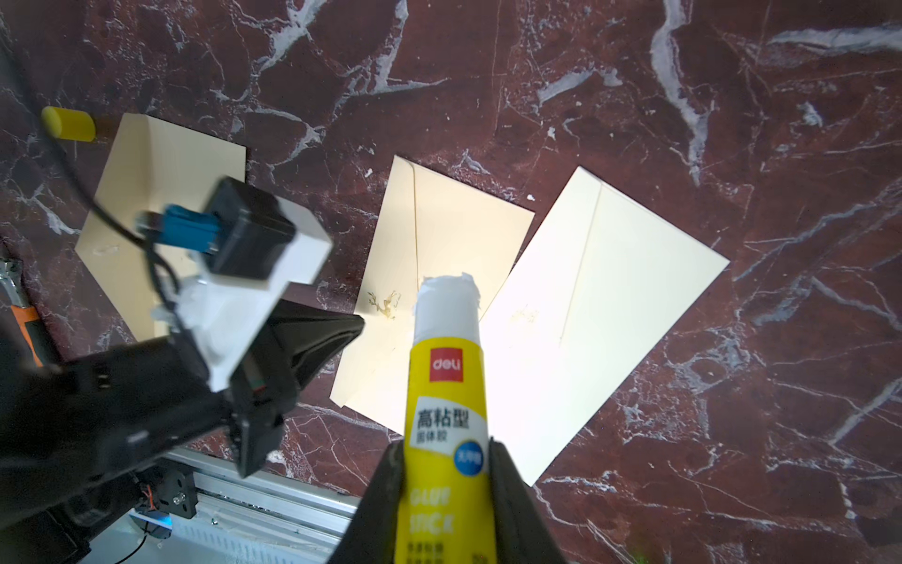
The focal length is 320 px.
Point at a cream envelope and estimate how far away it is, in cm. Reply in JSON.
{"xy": [446, 230], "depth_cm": 24.3}
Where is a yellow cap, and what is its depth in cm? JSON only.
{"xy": [70, 124], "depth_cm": 29.2}
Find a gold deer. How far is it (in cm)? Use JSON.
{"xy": [386, 306], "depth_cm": 27.2}
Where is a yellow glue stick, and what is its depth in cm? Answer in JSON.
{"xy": [446, 513], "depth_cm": 7.0}
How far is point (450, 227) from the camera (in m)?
0.242
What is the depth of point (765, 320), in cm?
20.5
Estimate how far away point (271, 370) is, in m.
0.173
